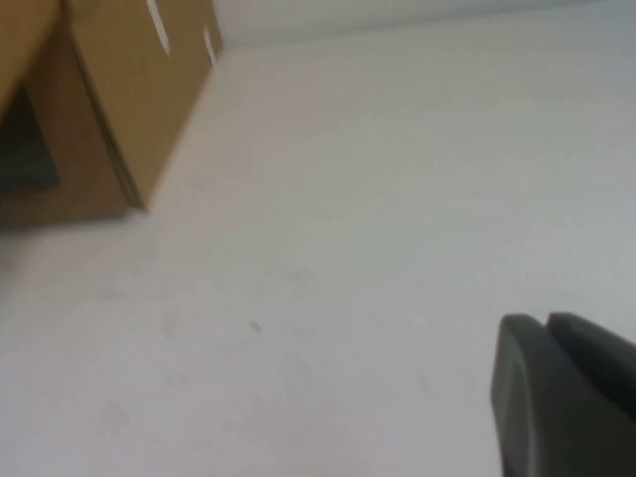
As far as I can tell, the box at 120,99 is 47.8 centimeters from the camera.
The camera is separated from point 355,36 by 76.5 centimeters.
Of the pair point 114,42 and point 334,36, the one farther out is point 334,36.
From the lens, point 434,391 is about 30.1 centimeters away.
The box at 120,99 and point 274,129 sit about 15.4 centimeters from each other.
The nearer to the camera, of point 154,157 and point 585,153, is point 585,153.
In the real scene, point 585,153 and point 355,36 are separated by 39.5 centimeters, point to point.
The z-distance from the camera to point 274,129 is 58.0 centimeters.
